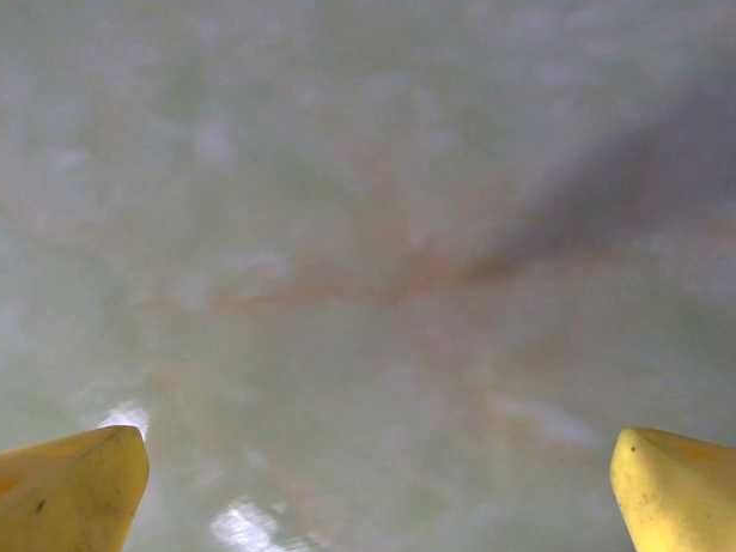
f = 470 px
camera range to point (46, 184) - 11.5 cm
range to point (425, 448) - 11.7 cm
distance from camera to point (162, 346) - 11.6 cm
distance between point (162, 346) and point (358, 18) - 9.5 cm
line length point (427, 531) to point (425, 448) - 2.1 cm
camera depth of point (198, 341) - 11.6 cm
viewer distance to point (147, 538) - 11.6 cm
